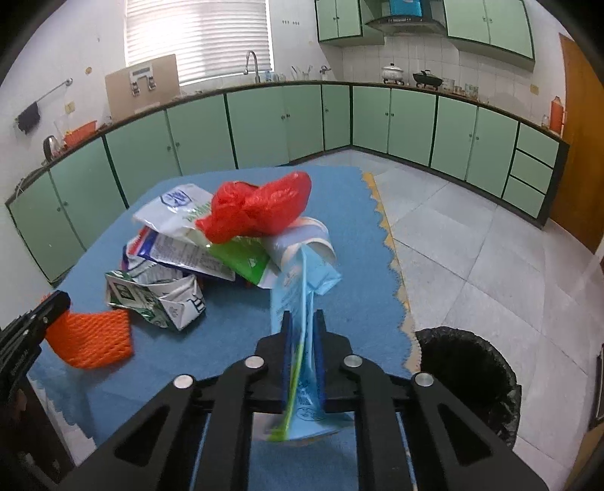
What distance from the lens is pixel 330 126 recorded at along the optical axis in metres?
2.023

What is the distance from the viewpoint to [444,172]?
166.9cm

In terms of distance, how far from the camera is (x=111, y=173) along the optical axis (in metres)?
1.017

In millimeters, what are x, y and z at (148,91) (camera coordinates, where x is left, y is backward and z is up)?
(1075, -1030, 1156)

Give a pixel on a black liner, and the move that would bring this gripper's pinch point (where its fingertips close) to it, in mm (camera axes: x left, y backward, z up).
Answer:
(464, 374), offset (-350, -235, -217)

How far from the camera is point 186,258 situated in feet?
0.679

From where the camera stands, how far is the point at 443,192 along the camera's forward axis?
4.902 ft

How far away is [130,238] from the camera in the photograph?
0.337 metres

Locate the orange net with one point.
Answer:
[90, 336]

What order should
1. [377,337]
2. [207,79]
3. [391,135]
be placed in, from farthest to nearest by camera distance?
[391,135], [207,79], [377,337]

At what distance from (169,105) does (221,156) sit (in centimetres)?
57.1

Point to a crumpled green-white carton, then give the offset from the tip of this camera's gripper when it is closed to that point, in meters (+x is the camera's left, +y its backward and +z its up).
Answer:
(158, 294), offset (0.139, -0.061, 0.000)

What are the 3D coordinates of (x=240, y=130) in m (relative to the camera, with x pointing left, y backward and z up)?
(0.461, -1.490, 0.940)

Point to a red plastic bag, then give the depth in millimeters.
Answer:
[256, 211], 199 millimeters

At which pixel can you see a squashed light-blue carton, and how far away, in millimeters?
[298, 280], 136 millimeters

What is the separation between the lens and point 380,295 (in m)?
0.212

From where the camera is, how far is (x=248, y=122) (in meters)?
1.498

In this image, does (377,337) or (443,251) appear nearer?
(377,337)

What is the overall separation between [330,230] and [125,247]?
0.280 meters

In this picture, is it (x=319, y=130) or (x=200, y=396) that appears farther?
(x=319, y=130)

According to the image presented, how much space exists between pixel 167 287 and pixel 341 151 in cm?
244.9

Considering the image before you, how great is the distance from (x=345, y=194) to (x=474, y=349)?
1.323ft
